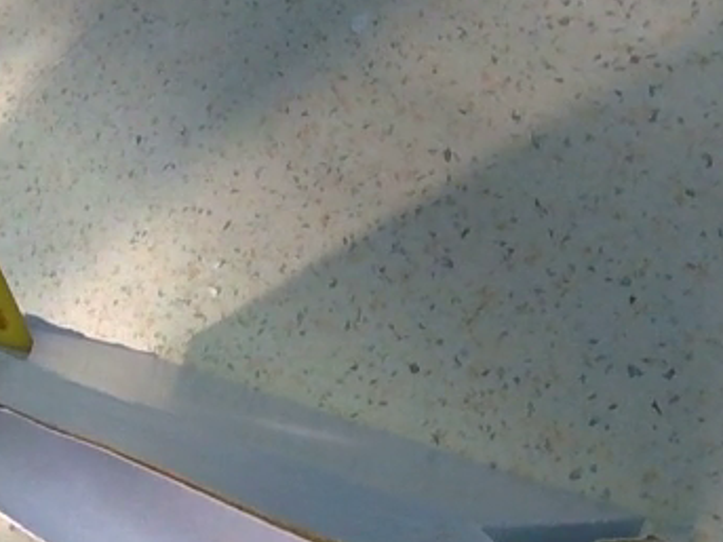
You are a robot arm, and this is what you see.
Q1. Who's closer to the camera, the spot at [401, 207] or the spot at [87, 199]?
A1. The spot at [401, 207] is nearer the lens.

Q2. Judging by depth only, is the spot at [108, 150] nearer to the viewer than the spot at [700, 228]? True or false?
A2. false

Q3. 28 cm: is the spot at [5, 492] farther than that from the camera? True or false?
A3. false

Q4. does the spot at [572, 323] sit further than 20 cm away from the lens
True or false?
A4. true

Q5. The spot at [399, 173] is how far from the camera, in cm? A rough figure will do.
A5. It's 30 cm away.

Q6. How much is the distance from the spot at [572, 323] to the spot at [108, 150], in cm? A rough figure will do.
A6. approx 23 cm

